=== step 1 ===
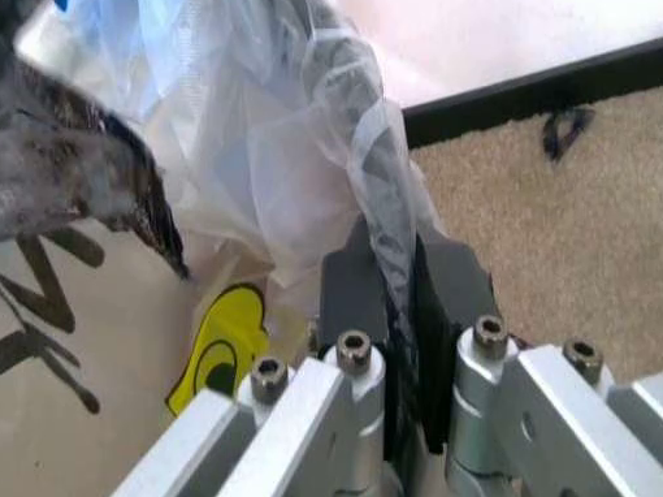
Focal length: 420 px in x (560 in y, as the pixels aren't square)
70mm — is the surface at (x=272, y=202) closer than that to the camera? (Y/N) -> N
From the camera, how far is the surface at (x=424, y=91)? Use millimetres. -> 499mm
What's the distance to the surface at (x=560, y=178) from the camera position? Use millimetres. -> 477mm
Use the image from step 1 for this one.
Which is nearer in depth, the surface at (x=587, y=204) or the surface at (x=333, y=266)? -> The surface at (x=333, y=266)
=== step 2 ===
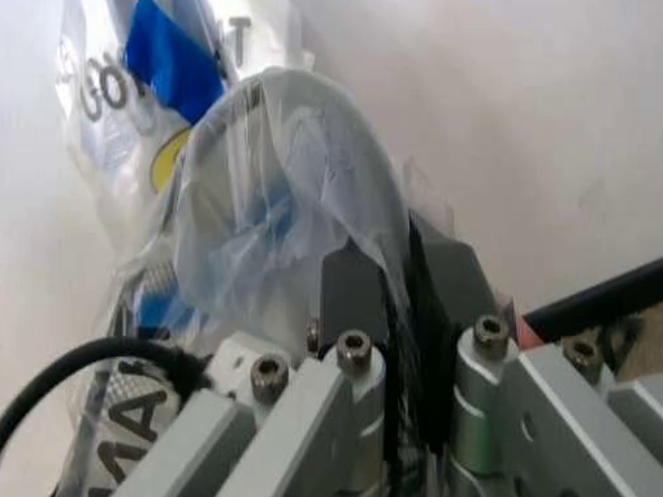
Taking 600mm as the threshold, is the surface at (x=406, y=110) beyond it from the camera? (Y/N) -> N
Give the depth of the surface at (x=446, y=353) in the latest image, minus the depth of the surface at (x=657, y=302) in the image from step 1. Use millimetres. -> -305mm
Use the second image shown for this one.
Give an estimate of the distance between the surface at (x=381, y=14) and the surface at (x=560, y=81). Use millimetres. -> 193mm
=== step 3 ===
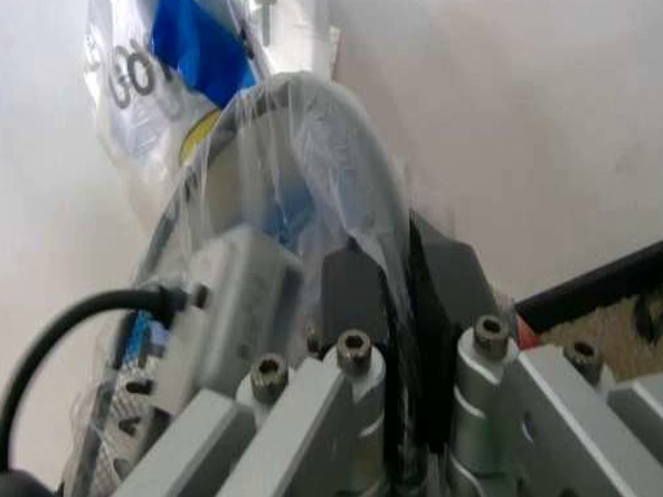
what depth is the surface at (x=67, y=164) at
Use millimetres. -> 498mm
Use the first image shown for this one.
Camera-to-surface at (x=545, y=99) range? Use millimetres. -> 500mm
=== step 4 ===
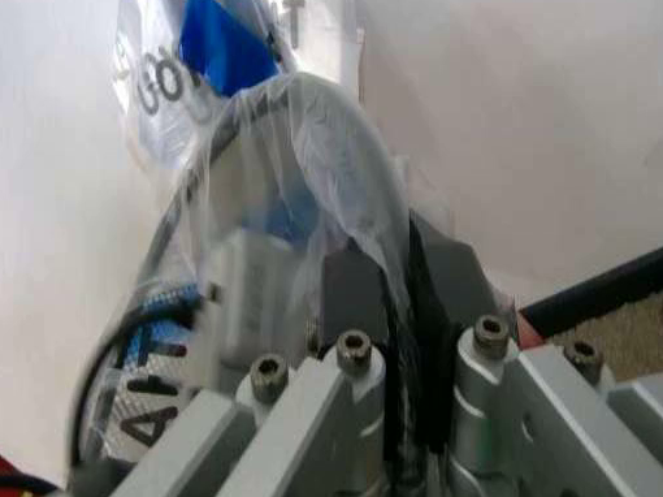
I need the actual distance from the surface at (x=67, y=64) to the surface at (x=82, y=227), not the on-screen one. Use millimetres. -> 163mm
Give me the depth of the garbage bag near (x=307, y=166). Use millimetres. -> 136mm
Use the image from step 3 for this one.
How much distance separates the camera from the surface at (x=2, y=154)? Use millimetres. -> 497mm
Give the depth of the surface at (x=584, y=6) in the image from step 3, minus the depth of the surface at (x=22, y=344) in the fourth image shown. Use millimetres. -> -267mm
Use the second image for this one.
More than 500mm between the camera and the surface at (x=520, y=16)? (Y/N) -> N
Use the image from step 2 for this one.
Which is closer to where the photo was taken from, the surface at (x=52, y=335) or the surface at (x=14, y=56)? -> The surface at (x=14, y=56)
